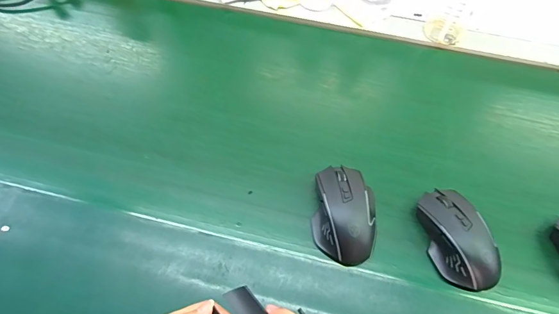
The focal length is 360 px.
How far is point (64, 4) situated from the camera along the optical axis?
662 millimetres

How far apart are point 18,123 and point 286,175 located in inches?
15.09

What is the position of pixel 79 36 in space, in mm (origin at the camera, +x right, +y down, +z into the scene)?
(-330, -199, 591)

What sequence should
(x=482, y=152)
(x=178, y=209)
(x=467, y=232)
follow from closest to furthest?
(x=467, y=232) → (x=178, y=209) → (x=482, y=152)

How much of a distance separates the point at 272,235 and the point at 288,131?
5.88 inches

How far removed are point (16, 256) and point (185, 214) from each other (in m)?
0.188

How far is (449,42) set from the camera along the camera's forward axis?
60.1 centimetres

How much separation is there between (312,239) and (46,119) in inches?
16.12

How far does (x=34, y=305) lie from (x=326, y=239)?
32.3 centimetres

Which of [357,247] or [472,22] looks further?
[472,22]

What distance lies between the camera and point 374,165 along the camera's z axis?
1.573ft

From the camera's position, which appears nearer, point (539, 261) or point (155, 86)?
point (539, 261)

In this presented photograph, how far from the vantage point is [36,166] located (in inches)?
18.69

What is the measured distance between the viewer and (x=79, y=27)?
23.47 inches

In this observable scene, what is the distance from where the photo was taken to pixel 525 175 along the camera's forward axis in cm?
47.9

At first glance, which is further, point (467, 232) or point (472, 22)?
point (472, 22)

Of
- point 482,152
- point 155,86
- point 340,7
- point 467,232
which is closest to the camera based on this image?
point 467,232

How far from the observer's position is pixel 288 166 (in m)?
0.470

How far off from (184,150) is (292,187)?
15.3 cm

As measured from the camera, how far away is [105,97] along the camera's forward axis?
532 mm

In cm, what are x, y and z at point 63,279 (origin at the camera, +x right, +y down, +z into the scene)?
(-23.7, 13.4, 39.4)

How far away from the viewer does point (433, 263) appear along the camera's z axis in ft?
1.368

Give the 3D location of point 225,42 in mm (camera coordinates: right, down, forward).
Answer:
(-114, -240, 753)
